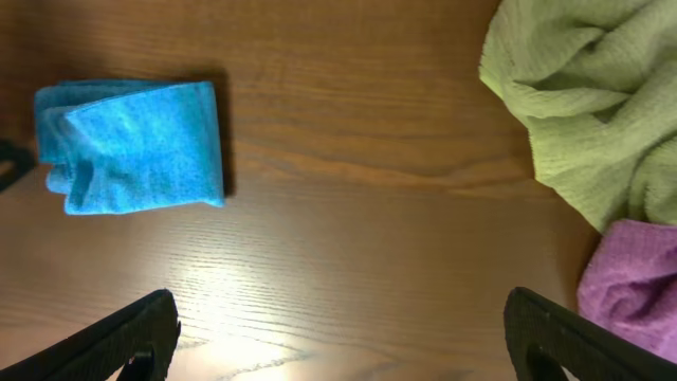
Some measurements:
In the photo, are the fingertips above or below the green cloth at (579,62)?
below
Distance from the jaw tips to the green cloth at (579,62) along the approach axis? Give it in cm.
23.6
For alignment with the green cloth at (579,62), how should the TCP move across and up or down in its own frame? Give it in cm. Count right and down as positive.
+20.5, -4.9
